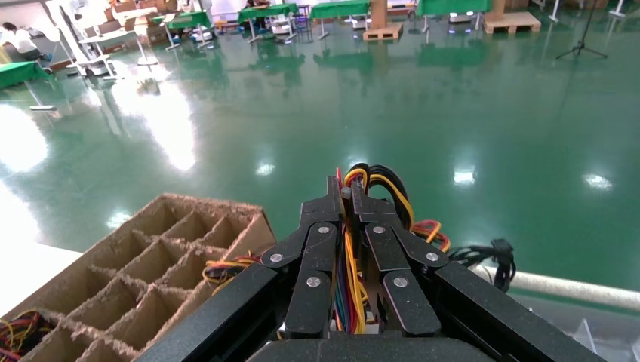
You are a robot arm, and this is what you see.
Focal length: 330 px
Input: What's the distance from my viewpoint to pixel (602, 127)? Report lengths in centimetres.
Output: 283.3 centimetres
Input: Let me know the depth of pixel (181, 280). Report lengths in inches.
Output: 22.1 inches
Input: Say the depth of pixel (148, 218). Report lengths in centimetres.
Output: 69.6 centimetres
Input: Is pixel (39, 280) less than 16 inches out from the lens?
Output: no
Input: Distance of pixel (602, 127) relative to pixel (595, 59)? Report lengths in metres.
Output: 1.961 metres
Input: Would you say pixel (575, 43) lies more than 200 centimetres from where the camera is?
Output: yes
